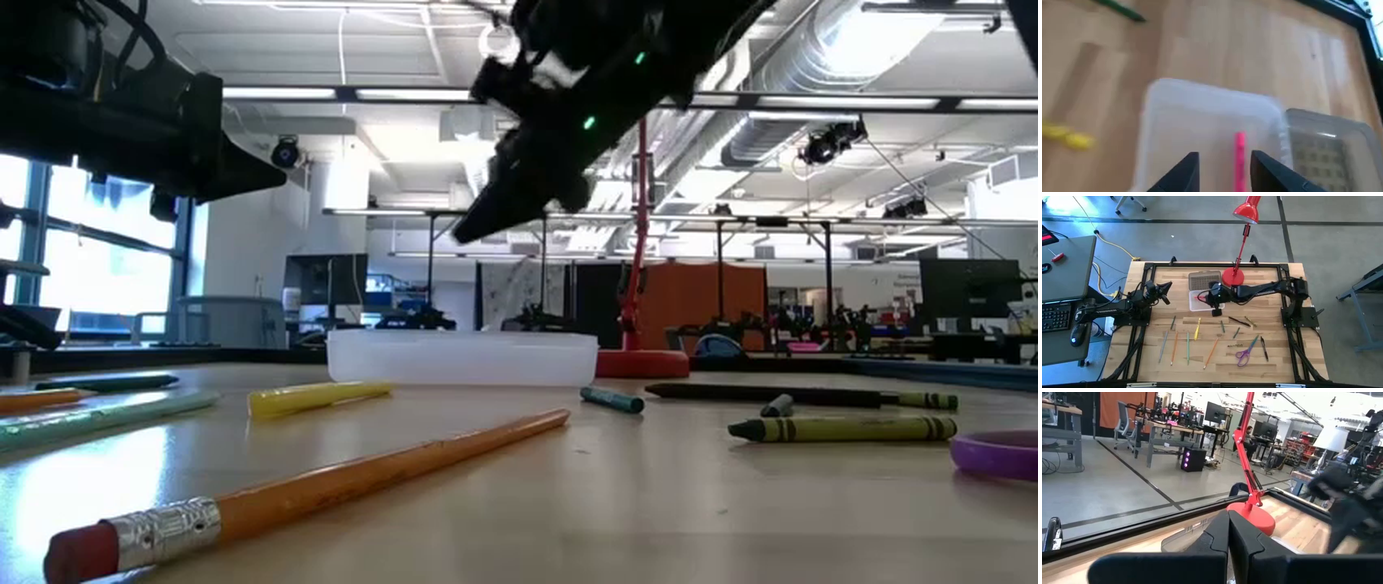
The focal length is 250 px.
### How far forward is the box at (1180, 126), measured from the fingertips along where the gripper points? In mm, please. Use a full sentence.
To be level with the box at (1180, 126), the gripper must still advance 121 millimetres.

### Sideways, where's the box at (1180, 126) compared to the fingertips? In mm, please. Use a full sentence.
Compared with the fingertips, the box at (1180, 126) sits off to the side by 29 millimetres to the left.

